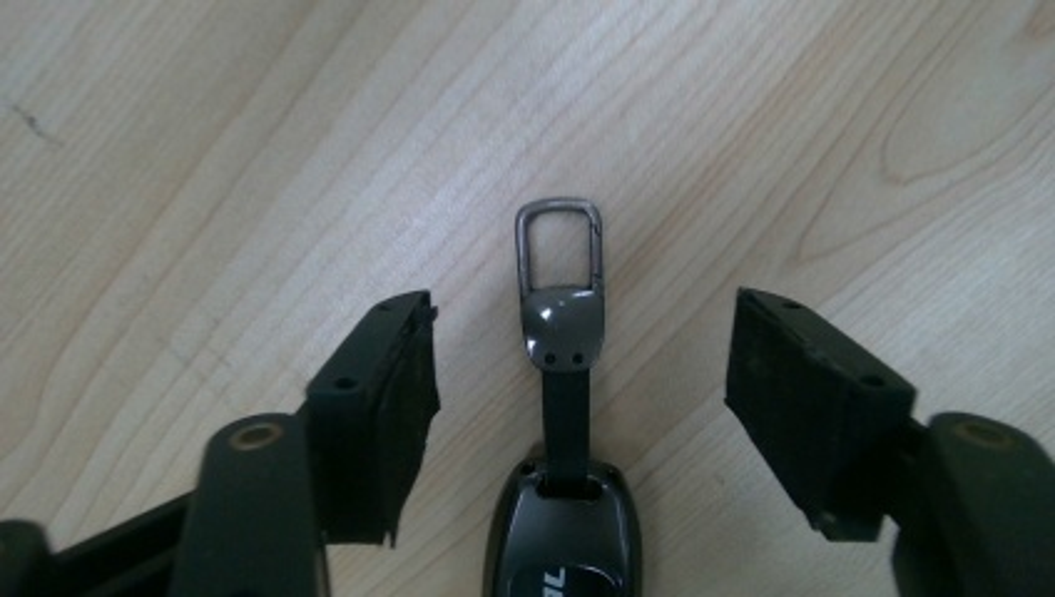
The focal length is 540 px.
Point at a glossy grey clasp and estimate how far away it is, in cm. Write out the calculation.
Location: (561, 309)
Endpoints: (557, 200), (564, 371)
Span in pixels = sqrt((564 - 557)^2 + (371 - 200)^2) = 171 px
True span: about 4.3 cm
Distance from the camera = focal length * true span / span in pixels = 540 * 4.3 / 171 = 13.6 cm
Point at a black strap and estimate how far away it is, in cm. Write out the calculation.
Location: (566, 386)
Endpoints: (566, 374), (566, 496)
Span in pixels = 496 - 374 = 122 px
True span: about 3.0 cm
Distance from the camera = focal length * true span / span in pixels = 540 * 3.0 / 122 = 13.3 cm
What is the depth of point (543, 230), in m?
0.138
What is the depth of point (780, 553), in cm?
14.7
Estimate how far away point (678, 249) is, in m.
0.136
